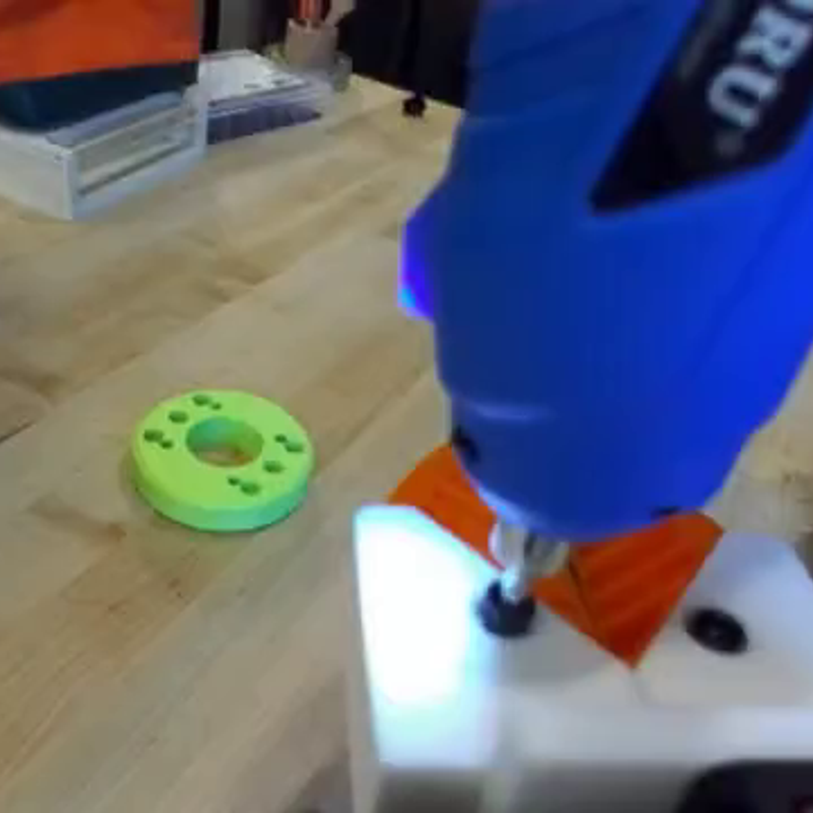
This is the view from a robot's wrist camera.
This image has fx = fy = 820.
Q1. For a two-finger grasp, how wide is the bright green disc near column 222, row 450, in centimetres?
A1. 9

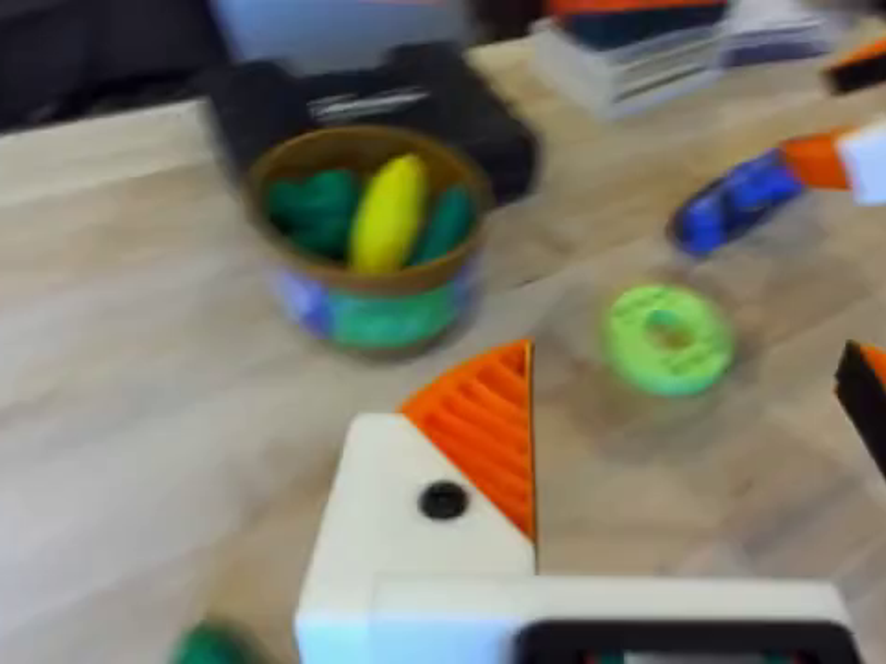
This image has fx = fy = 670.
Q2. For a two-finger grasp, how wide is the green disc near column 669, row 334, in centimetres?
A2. 9

